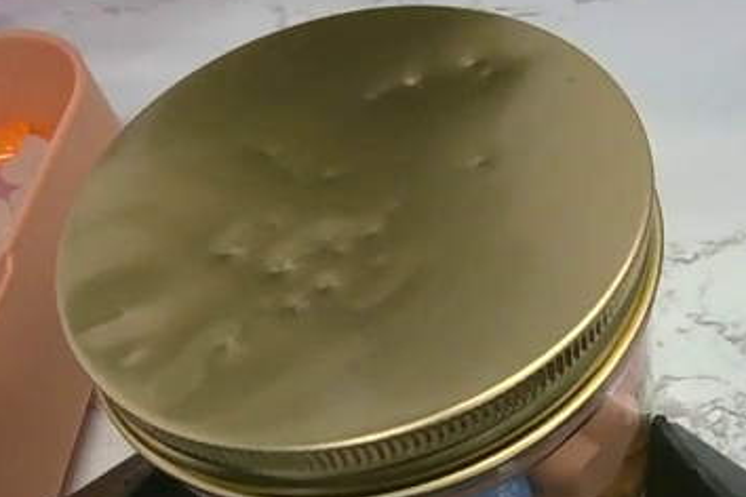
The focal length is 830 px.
Right now, the jar seen at (359, 266) is 61 mm from the gripper tips.
